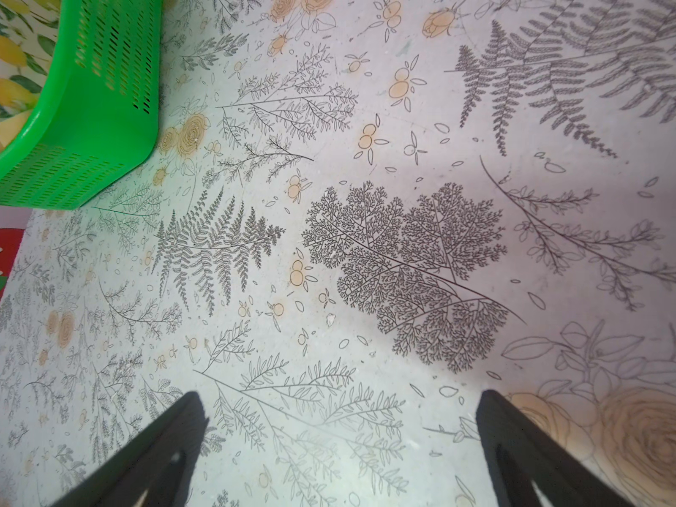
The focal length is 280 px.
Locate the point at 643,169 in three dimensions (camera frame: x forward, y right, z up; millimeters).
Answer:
(119, 130, 34)

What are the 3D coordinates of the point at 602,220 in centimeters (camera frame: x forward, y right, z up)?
(12.3, 11.6, 1.4)

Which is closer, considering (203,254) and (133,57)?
(203,254)

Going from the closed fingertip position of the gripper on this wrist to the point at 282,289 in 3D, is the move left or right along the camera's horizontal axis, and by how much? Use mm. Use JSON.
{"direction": "left", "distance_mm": 39}

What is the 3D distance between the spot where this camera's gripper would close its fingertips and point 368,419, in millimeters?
73

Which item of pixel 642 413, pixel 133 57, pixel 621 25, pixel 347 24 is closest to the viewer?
pixel 642 413

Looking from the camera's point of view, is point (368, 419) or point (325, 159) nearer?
point (368, 419)

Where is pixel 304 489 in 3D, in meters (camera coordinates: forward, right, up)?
(0.167, -0.019, -0.127)

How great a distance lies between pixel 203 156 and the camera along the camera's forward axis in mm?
270

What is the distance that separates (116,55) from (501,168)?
0.353 m

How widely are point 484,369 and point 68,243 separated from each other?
493 millimetres

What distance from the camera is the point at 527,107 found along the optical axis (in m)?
0.144

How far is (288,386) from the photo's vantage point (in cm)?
18.3

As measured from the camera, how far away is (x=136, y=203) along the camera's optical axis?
312mm

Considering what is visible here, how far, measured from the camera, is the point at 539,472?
67 millimetres

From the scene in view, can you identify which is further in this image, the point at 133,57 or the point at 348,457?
the point at 133,57

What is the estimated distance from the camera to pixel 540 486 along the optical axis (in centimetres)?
6.8

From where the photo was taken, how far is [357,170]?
0.612ft

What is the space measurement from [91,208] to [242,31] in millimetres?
281

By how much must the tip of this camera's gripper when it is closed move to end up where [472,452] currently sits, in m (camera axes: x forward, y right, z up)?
(0.036, 0.062, -0.037)

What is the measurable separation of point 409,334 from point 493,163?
3.75 inches

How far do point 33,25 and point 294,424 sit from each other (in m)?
0.476

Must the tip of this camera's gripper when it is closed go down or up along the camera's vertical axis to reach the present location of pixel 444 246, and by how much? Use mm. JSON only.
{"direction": "up", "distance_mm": 52}

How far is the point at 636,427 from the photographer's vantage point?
0.108m

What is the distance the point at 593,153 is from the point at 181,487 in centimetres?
19.9

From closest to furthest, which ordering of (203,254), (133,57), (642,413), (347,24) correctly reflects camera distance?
(642,413) < (347,24) < (203,254) < (133,57)

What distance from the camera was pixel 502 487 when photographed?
8.3cm
